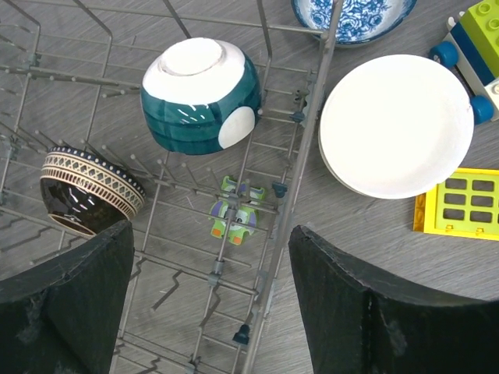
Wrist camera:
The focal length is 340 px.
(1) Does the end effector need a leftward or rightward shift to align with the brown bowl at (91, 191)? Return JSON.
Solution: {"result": "left"}
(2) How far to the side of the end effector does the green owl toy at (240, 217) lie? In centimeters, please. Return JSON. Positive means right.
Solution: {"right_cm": 2.9}
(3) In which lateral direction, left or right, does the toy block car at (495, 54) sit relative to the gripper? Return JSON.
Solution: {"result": "right"}
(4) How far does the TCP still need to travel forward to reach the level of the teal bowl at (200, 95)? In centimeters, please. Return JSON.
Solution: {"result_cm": 14.8}
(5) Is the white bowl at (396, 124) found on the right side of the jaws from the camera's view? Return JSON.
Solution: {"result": true}
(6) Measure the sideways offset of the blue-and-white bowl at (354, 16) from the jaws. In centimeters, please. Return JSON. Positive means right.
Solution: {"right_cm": 15.3}
